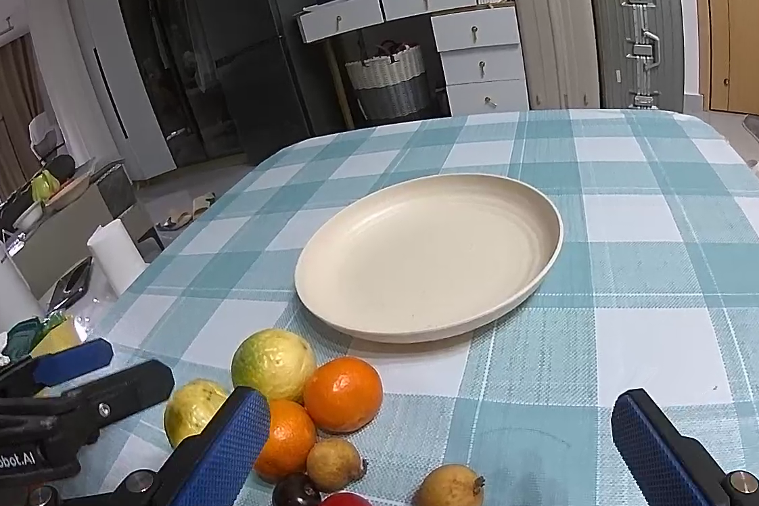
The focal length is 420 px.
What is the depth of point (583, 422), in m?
0.21
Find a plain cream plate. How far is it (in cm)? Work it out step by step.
Pixel: (428, 257)
Opposite edges: (298, 298), (562, 220)
Apparent size = √((562 - 298)² + (298 - 220)²) = 275 px
Actual size ≈ 21.0 cm
Depth = focal length · actual size / apparent size = 420 · 21.0 / 275 = 32.1 cm
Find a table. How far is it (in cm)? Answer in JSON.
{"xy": [659, 285], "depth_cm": 27.4}
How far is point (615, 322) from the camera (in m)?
0.26
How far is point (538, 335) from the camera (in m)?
0.26
